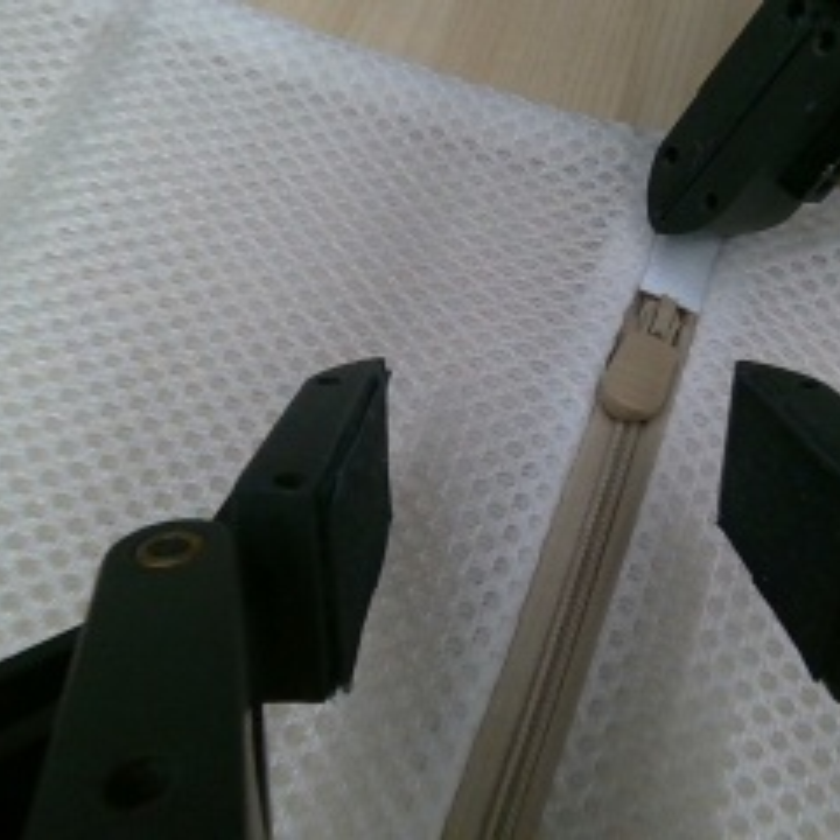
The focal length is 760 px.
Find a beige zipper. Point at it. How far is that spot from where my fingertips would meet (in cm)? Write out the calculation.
Where the fingertips would meet: at (575, 433), depth: about 11.2 cm
Beige zipper: at (589, 561), depth: about 12.2 cm
Forward = object depth - fingertip depth = 12.2 - 11.2 = 1.0 cm
Right of the fingertips: about 0.3 cm
Down from the fingertips: about 2.1 cm
Distance = sqrt(forward^2 + right^2 + down^2) = sqrt(1.0^2 + 0.3^2 + 2.1^2) = 2.3 cm
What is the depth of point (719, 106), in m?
0.118
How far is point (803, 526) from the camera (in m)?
0.077
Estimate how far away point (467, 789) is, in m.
0.108
